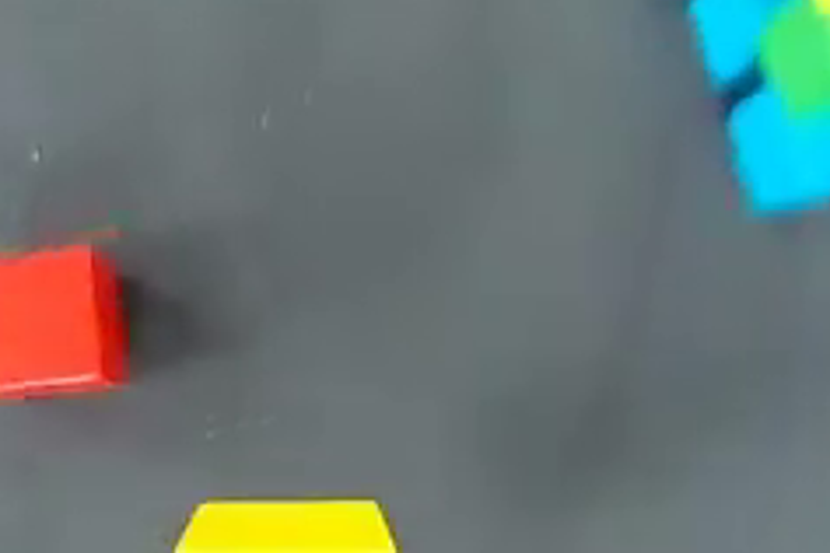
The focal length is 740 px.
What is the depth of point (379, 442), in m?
0.184
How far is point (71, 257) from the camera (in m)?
0.154
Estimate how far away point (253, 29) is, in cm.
19.4
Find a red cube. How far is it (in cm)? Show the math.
Location: (47, 323)
Edges: (43, 248), (51, 398)
Size in the image = √((51 - 43)² + (398 - 248)²) = 150 px
Real size ≈ 3.3 cm
Distance from the camera = focal length · real size / size in the image = 740 · 3.3 / 150 = 16.3 cm
